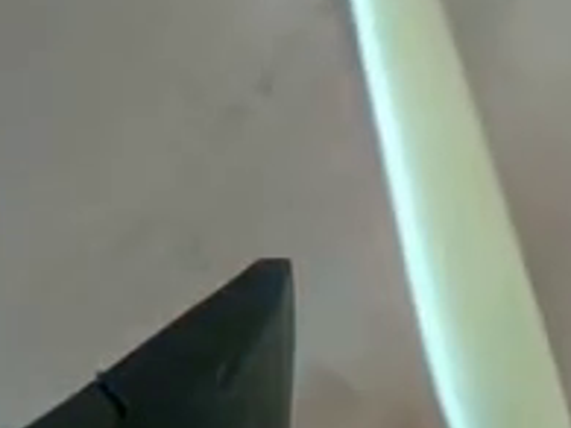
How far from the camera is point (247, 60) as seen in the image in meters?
0.146

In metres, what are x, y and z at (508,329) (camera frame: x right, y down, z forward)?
(0.036, 0.018, 0.151)

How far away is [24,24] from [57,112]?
0.044ft

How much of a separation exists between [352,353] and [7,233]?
57 millimetres

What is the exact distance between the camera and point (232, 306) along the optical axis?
9.5 centimetres

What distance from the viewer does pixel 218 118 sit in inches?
5.79

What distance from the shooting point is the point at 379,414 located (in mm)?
160

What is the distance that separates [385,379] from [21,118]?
71 millimetres

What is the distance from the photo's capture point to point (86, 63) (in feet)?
0.467

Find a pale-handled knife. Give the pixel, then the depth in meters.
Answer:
[431,233], 0.147 meters

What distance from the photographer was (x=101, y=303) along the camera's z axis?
149mm

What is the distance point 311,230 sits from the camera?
0.501ft

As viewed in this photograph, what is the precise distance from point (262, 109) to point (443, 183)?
30mm

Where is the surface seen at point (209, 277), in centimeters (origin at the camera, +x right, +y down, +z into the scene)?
(-1.2, 1.0, 15.1)

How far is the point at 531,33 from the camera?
15.3 cm
